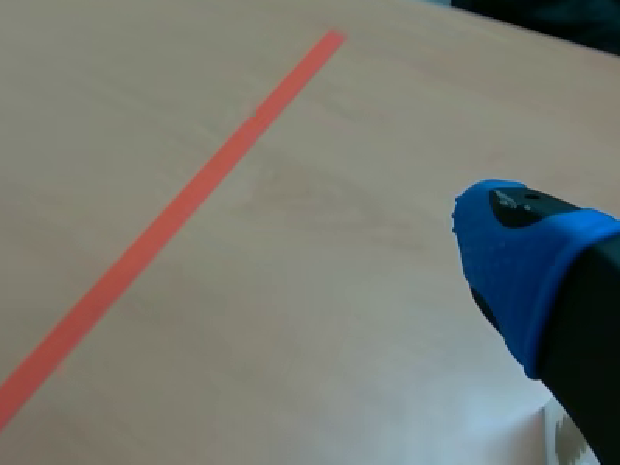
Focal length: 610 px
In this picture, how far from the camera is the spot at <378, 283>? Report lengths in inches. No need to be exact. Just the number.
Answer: 16
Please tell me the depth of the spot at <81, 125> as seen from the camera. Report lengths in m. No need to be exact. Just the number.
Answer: 0.49
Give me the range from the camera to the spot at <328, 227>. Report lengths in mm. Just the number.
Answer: 443
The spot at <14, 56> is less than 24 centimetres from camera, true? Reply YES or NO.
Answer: NO
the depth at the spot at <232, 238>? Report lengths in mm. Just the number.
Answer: 432
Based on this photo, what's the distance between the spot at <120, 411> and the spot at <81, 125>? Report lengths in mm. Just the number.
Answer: 251
